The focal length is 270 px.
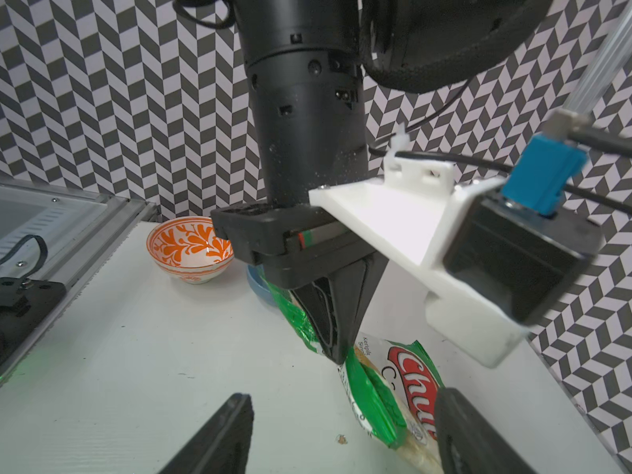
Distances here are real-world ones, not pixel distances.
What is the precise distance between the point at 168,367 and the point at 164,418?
54 millimetres

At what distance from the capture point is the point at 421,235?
0.290ft

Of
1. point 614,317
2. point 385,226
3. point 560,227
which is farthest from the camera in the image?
point 614,317

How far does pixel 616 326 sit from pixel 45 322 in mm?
757

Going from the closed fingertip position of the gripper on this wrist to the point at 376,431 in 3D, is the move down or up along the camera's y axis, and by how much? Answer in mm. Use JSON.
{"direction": "down", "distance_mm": 44}

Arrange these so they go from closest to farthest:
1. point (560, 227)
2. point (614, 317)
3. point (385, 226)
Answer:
point (560, 227) < point (385, 226) < point (614, 317)

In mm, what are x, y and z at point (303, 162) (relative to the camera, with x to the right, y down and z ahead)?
(-5, -30, 117)

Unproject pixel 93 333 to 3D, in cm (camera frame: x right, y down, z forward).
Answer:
(-26.6, 10.8, 31.8)

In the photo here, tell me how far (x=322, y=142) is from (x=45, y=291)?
426 millimetres

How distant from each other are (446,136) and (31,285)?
0.667 meters

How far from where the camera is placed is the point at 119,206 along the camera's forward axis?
0.498 meters

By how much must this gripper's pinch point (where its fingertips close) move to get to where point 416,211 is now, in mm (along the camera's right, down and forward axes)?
(29, -62, 0)

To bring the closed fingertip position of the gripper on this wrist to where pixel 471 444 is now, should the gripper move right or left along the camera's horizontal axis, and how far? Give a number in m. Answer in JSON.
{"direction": "right", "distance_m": 0.032}

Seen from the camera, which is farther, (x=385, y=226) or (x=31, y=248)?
(x=31, y=248)

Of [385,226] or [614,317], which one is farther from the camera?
[614,317]

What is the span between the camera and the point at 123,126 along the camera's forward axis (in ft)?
1.441

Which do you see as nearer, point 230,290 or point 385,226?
point 385,226

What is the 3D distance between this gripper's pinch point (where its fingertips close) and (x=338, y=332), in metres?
0.055

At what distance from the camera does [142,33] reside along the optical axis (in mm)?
376

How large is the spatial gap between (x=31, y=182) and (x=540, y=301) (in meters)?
0.711

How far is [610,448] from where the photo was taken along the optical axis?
0.352 metres

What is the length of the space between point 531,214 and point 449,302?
3.2cm

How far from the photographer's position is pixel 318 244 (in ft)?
0.382

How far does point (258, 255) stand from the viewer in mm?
114

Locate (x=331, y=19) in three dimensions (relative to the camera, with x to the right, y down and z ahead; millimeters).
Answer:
(6, -79, 106)

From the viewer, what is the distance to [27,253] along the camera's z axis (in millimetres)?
380

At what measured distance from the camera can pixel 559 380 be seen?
0.429 m
